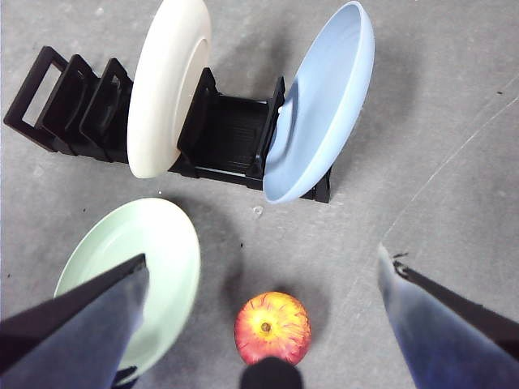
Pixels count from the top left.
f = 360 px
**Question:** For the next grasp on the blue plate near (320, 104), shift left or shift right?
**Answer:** The answer is right.

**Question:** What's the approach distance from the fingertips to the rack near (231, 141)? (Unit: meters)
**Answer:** 0.340 m ahead.

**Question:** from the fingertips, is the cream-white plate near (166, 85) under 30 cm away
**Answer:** Yep.

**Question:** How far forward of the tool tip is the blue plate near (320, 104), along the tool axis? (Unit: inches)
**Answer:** Around 10.6 in to go.

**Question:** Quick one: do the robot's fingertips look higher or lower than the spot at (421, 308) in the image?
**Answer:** In the image, the robot's fingertips appear higher than the spot at (421, 308).

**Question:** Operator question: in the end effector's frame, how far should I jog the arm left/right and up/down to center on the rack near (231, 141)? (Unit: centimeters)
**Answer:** To line the gripper up with the rack near (231, 141) in its own frame, it should move 4.3 cm to the left and 3.4 cm down.

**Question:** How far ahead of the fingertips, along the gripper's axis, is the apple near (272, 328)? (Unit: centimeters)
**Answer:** Around 14.4 cm to go.

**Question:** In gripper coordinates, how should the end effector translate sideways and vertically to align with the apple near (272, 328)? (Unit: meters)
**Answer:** You'd move 0.007 m to the right and 0.157 m down.

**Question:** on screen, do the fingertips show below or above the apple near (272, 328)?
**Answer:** In the photo, the fingertips are above the apple near (272, 328).

